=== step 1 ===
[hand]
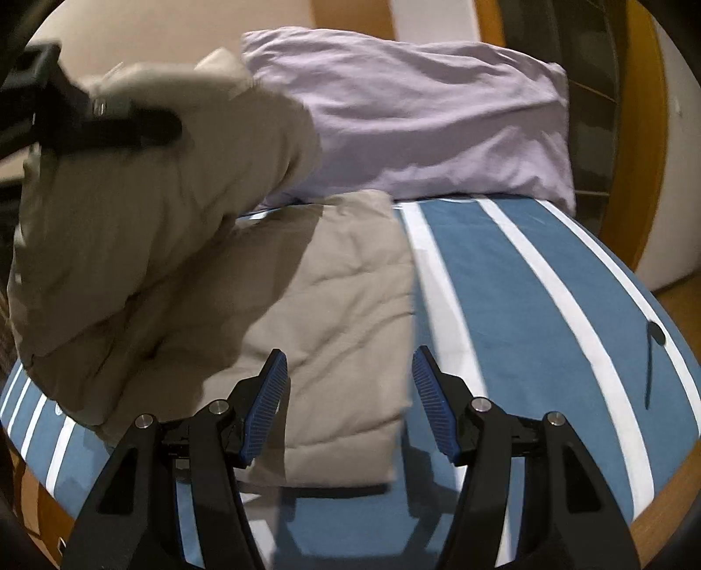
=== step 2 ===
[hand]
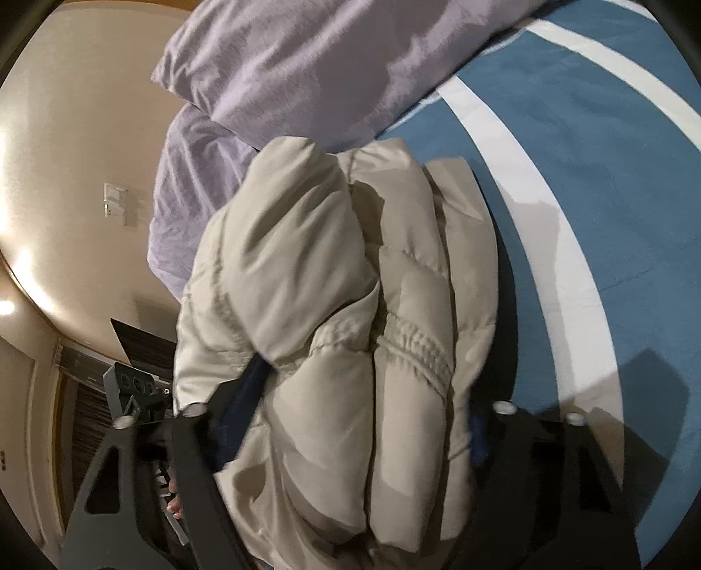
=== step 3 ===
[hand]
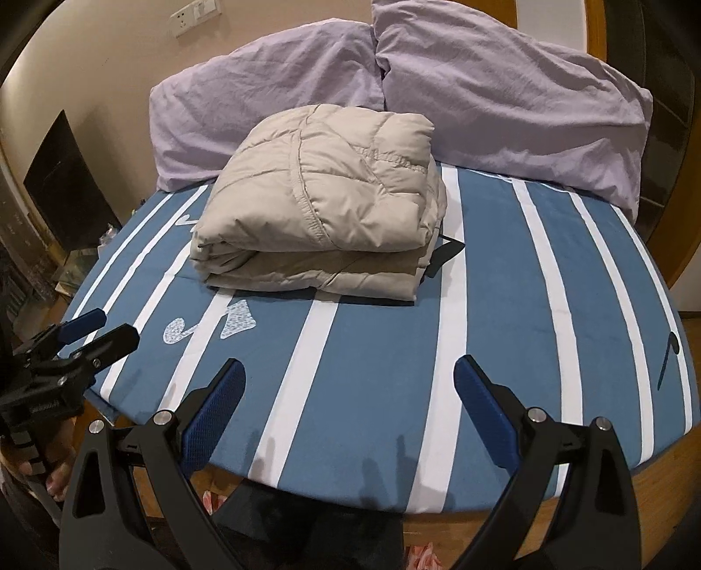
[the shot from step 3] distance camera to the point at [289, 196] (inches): 9.4
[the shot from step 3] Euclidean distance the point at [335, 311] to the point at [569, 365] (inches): 10.0
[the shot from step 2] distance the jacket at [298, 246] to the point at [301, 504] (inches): 3.7
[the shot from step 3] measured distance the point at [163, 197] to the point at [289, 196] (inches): 22.3
